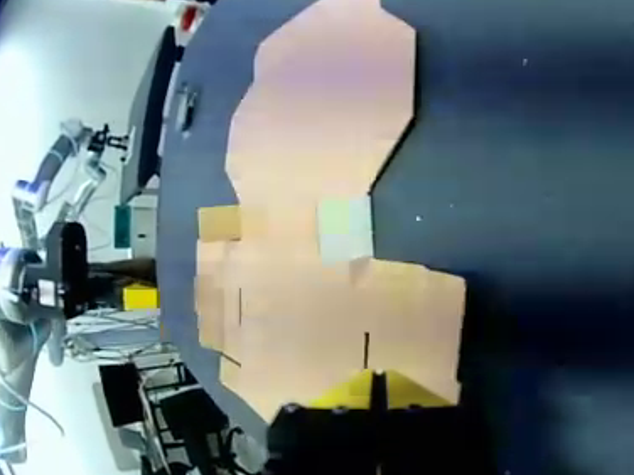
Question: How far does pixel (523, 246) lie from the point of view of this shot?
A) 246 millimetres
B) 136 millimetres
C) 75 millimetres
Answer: B

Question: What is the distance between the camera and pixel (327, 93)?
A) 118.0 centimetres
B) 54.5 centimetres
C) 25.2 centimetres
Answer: C

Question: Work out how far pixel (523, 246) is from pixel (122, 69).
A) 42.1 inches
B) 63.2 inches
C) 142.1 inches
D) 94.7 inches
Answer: C

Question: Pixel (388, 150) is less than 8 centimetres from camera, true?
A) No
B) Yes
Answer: A

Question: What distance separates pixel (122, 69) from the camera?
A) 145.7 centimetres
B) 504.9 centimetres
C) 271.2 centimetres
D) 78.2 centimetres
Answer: C

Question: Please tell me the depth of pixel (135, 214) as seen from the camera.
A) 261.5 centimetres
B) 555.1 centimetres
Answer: A

